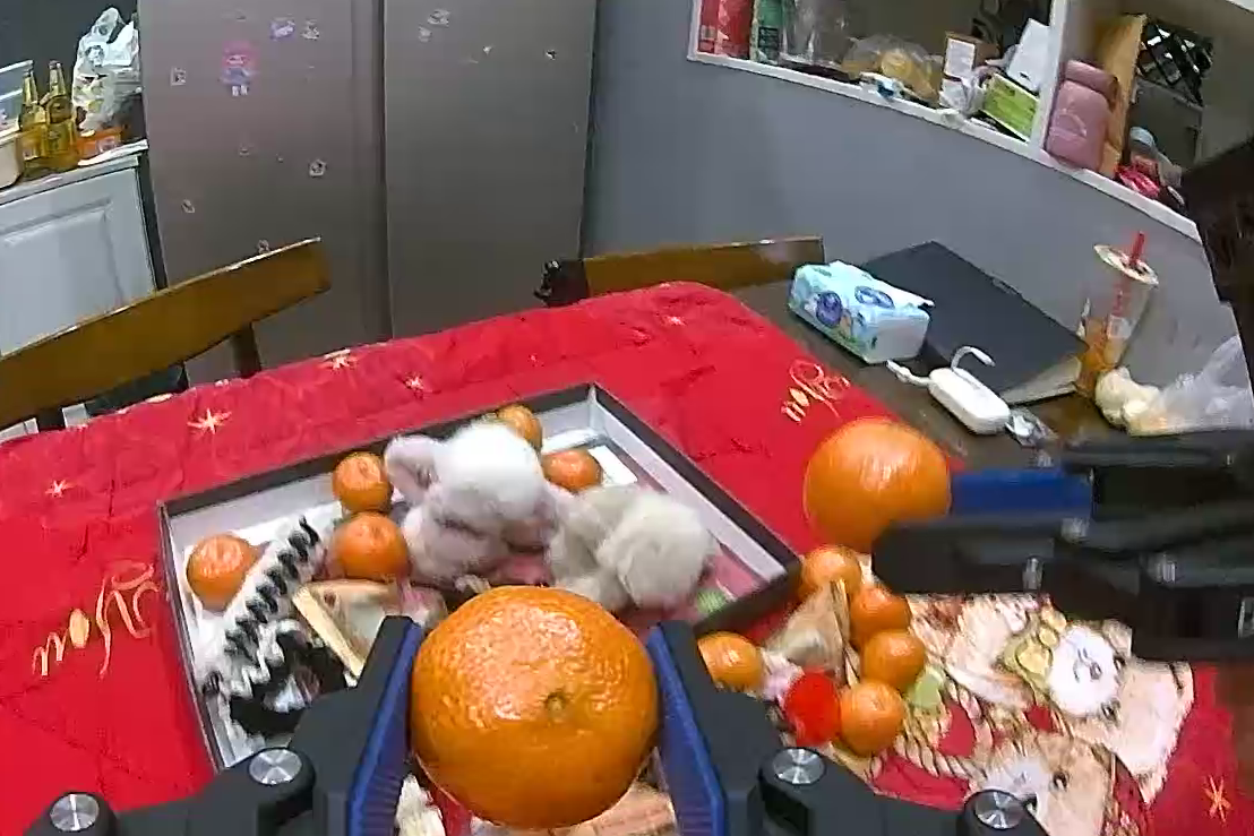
Depth-wise, the tissue pack or the big orange: which comes first?
the big orange
For a two-finger grasp, how wide is the big orange?
0.038 m
Tell me the distance from the camera to the fridge.
1.047 m
